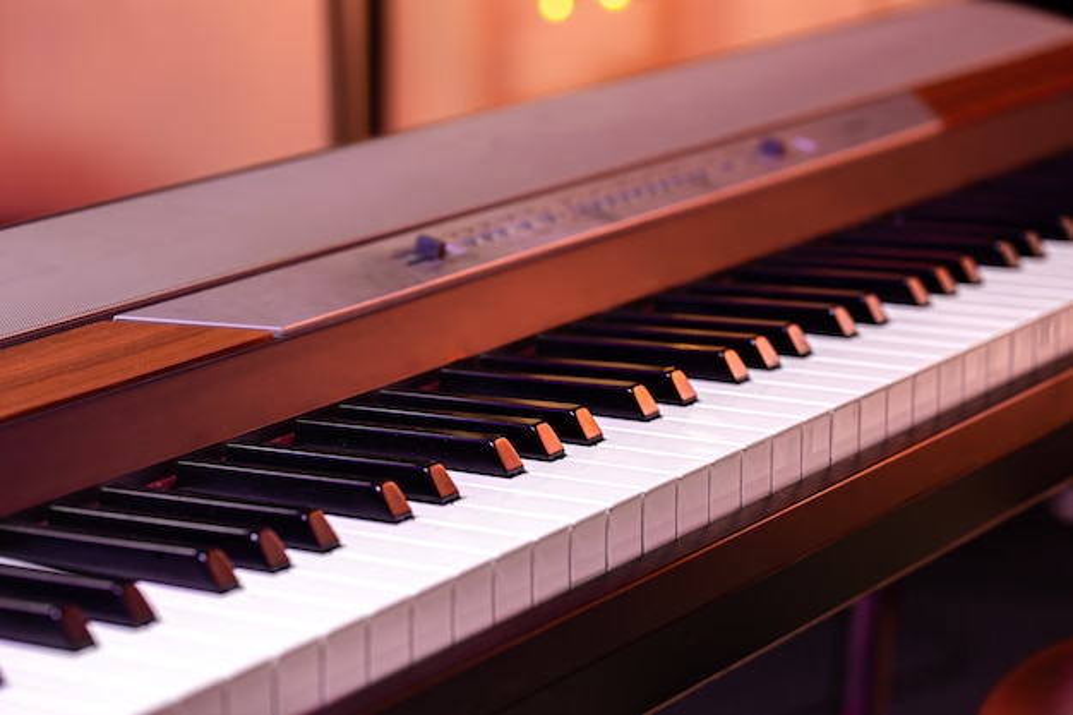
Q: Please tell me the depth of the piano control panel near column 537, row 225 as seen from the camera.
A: roughly 108.0 centimeters
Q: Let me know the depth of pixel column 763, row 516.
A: roughly 93.6 centimeters
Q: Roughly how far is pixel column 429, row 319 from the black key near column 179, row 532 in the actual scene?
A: roughly 20.5 centimeters
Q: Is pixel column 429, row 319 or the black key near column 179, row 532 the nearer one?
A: the black key near column 179, row 532
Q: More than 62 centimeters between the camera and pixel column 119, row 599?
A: yes
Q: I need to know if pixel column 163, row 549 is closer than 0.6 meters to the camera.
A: no
